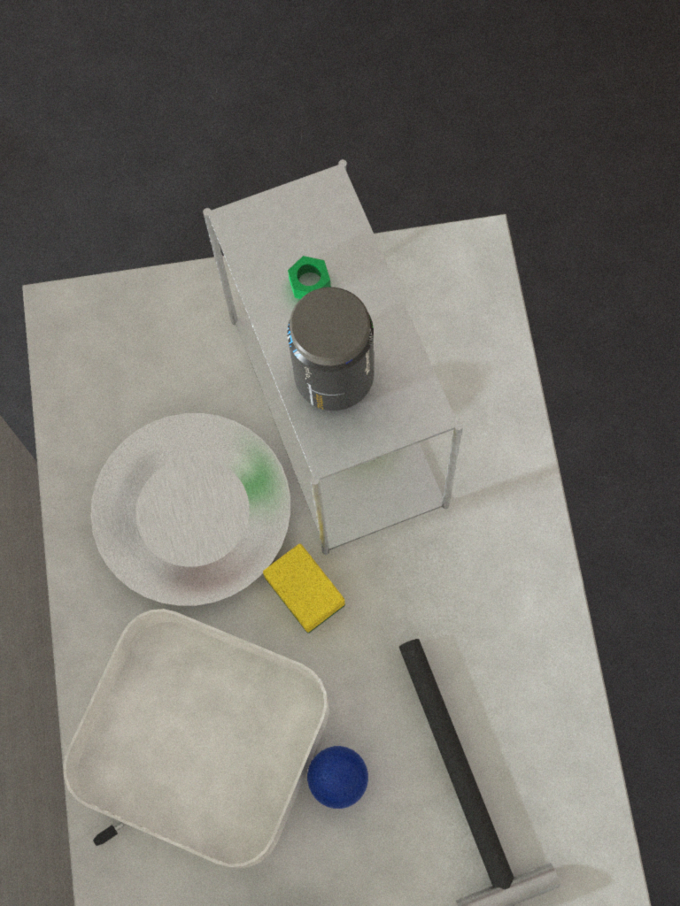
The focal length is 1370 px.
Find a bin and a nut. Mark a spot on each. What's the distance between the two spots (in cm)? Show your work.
Bin: at (197, 738), depth ≈ 154.3 cm
Nut: at (305, 268), depth ≈ 139.6 cm
Difference across the image ≈ 52.3 cm
Depth difference = 154.3 - 139.6 = 14.7 cm
Straight-line distance = √(difference across the image² + depth difference²) = √(52.3² + 14.7²) = 54.3 cm
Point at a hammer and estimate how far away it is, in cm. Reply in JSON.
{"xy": [472, 797], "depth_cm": 149.3}
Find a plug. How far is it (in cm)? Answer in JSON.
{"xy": [107, 834], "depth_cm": 150.4}
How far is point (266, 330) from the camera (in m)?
1.388
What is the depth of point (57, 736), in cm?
221.6
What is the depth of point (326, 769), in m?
1.469
